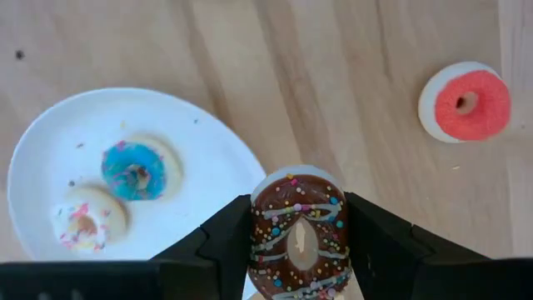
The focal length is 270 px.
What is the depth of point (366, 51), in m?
0.173
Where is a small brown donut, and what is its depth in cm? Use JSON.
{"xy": [301, 270], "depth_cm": 9.0}
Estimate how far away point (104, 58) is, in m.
0.180
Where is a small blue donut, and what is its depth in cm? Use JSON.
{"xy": [134, 175], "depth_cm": 18.7}
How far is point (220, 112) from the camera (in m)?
0.189
